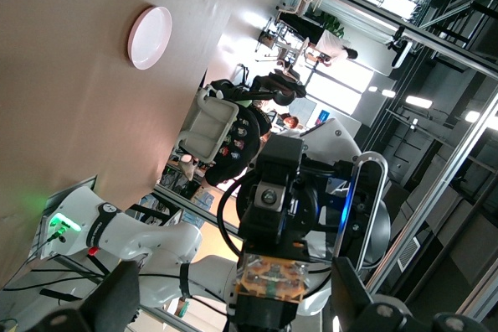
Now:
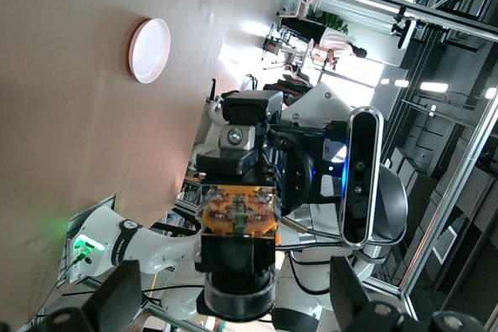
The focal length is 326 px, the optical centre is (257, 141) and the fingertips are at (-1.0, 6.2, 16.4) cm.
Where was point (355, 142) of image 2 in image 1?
[359, 187]
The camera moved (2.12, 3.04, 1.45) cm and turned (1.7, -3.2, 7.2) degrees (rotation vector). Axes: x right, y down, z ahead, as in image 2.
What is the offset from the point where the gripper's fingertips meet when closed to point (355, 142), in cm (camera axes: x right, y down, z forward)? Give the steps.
In image 1: (359, 187)
Lens distortion: small
With the camera's turn undone = (359, 187) rotated by (-1.7, 3.2, -7.2) degrees = (386, 183)
Shift in y = 183 − 142 = 41 px
Pixels from centre = 183 − 141 = 42 px
Depth = (focal length × move down − pixels from centre × move ahead) ÷ shift = (326 × 3.04 − 42 × 1.45) ÷ 41 = (991.04 − 60.9) ÷ 41 = 930.14 ÷ 41 = 22.7 cm
Right of the camera = (x − centre x) × depth ÷ focal length = (355 − 257) × 22.7 ÷ 326 = 6.8 cm
Down from the camera = (y − centre y) × depth ÷ focal length = (142 − 141) × 22.7 ÷ 326 = 0.1 cm
From the fingertips = (right, down, depth) − fingertips = (6.8, 0.1, 22.7) − (-1.0, 6.2, 16.4) = (7.8, -6.1, 6.3) cm
Between the fingers? no
